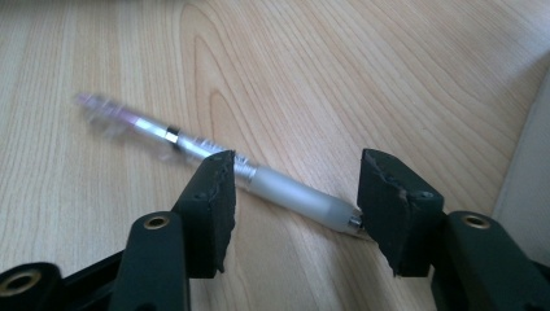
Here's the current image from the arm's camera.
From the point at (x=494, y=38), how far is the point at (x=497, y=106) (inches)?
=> Approx. 2.5 inches.
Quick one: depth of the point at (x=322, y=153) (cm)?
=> Approx. 12.7 centimeters.
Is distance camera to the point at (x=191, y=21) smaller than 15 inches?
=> Yes.
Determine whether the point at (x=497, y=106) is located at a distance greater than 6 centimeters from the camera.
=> Yes.
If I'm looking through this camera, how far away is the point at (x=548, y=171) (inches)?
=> Approx. 4.8 inches.
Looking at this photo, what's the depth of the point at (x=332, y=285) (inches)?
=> Approx. 3.8 inches.
